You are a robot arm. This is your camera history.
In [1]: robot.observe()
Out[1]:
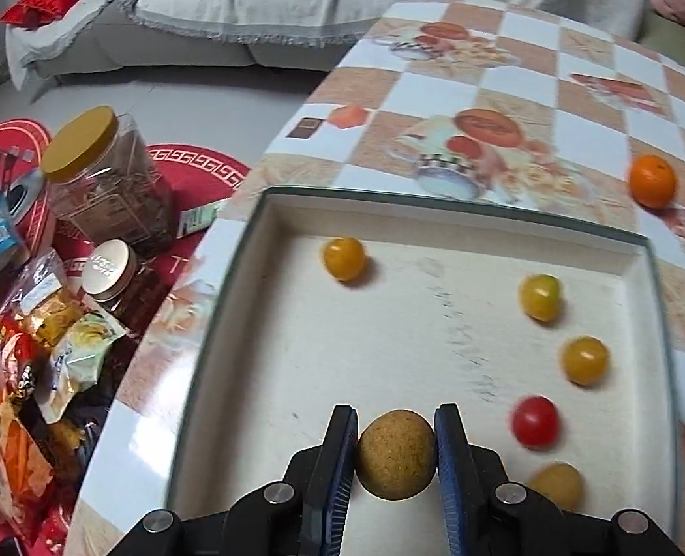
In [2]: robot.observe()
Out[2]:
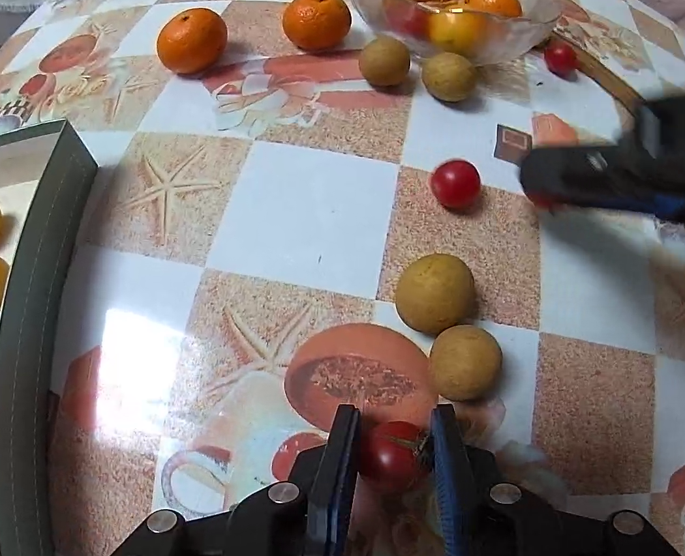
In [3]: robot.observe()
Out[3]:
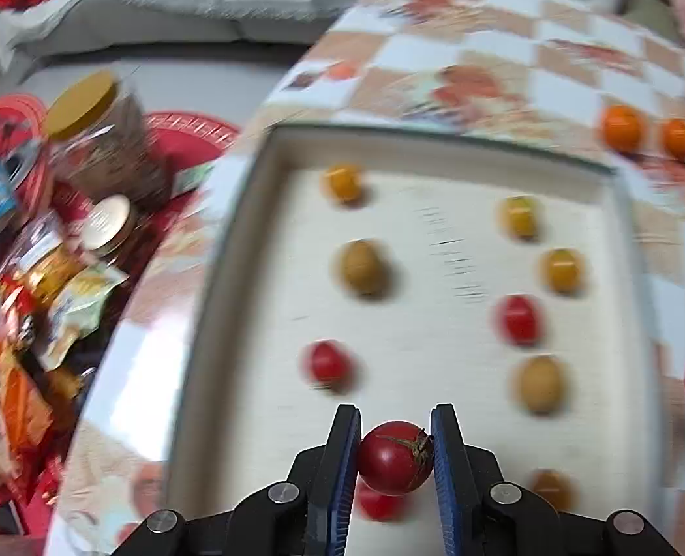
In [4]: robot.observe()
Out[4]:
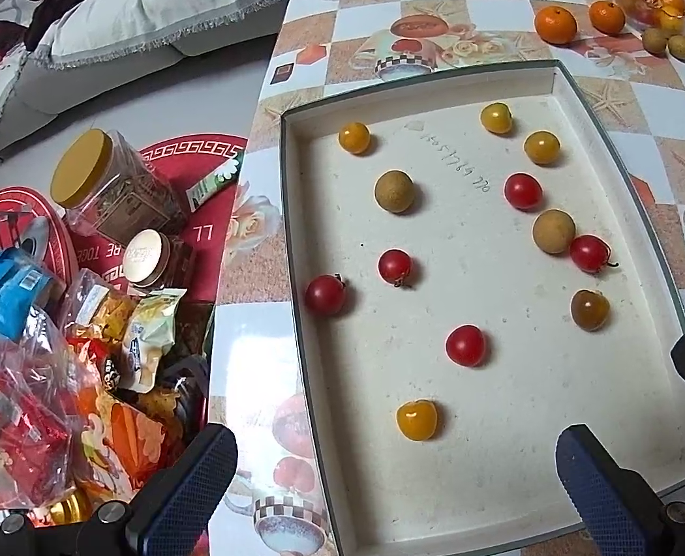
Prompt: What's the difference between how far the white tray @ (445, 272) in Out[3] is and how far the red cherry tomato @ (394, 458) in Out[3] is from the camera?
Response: Subtracting the depth of the red cherry tomato @ (394, 458) in Out[3] from that of the white tray @ (445, 272) in Out[3] gives 10.2 cm.

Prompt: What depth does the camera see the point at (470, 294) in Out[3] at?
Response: The distance between the lens and the point at (470, 294) in Out[3] is 19.5 cm.

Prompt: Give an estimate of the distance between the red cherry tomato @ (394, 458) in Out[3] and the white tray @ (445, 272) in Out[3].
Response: The red cherry tomato @ (394, 458) in Out[3] and the white tray @ (445, 272) in Out[3] are 12.1 cm apart.

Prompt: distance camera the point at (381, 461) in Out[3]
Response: The point at (381, 461) in Out[3] lies at roughly 10.0 cm from the camera.

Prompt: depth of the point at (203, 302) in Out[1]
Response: The camera depth at the point at (203, 302) in Out[1] is 21.6 cm.

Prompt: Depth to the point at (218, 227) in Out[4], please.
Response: The estimated depth of the point at (218, 227) in Out[4] from the camera is 54.0 cm.

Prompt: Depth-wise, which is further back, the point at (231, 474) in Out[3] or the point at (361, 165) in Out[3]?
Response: Depth comparison of the point at (231, 474) in Out[3] and the point at (361, 165) in Out[3]: the farther is the point at (361, 165) in Out[3].

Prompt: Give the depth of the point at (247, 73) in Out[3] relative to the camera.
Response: From the lens, the point at (247, 73) in Out[3] is about 122.1 cm away.

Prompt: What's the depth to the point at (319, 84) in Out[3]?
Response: In camera coordinates, the point at (319, 84) in Out[3] has a depth of 29.3 cm.

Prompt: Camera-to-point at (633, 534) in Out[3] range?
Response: The camera sees the point at (633, 534) in Out[3] at a depth of 4.9 cm.

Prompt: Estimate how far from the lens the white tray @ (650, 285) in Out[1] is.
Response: The white tray @ (650, 285) in Out[1] sits 16.1 cm from the camera.

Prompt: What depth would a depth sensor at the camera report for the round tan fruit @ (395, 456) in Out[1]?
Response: Looking through the camera, the round tan fruit @ (395, 456) in Out[1] is about 9.9 cm away.

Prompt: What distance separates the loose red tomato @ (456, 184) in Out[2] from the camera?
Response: The loose red tomato @ (456, 184) in Out[2] is at a depth of 14.8 cm.

